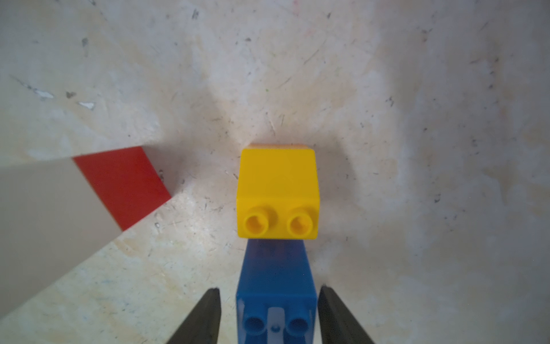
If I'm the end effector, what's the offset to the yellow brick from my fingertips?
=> 0.002 m to the right, then 0.051 m up, then 0.002 m forward.
